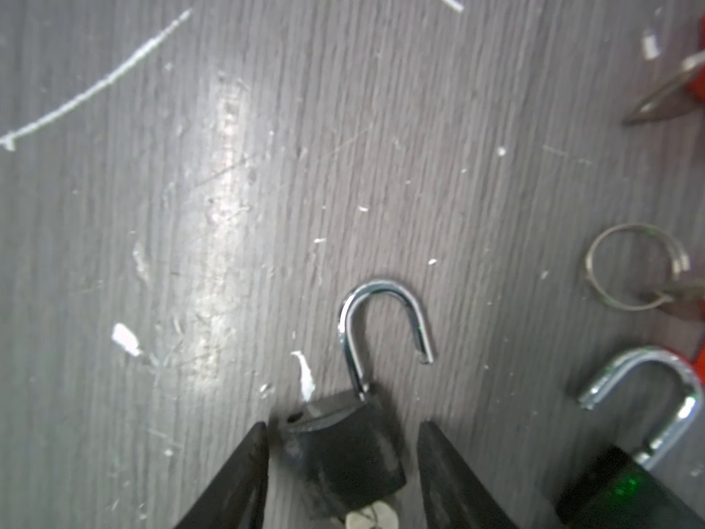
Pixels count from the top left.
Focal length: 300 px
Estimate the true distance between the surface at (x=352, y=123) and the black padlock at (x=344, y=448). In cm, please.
9.0 cm
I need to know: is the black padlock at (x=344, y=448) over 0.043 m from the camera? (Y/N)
Y
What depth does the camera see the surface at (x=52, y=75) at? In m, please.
0.090 m
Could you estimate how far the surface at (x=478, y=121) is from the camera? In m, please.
0.088 m
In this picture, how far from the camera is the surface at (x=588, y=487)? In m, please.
0.093 m
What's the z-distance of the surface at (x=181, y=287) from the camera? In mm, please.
95 mm
